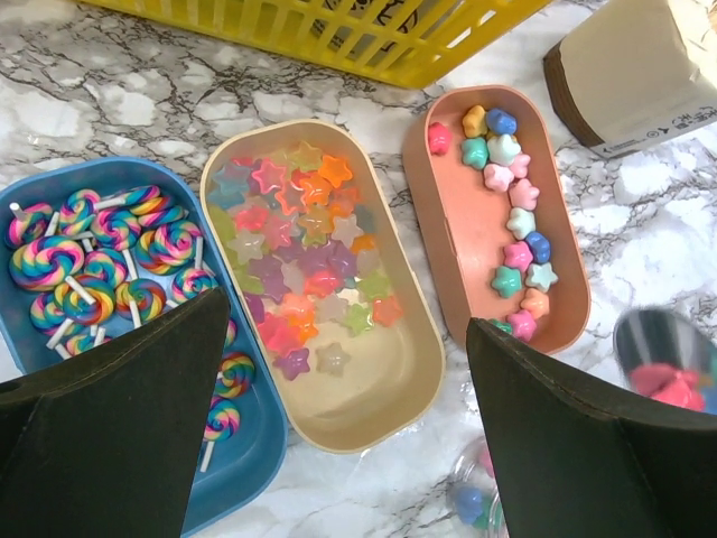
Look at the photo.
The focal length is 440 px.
[request] Suppose you drive the end effector forward by 500 millimetres. Would you still come up short of the beige container at (633, 62)?
[reply] no
[request] Determine whether the beige container at (633, 62) is positioned to the right of the gripper in the frame.
[reply] yes
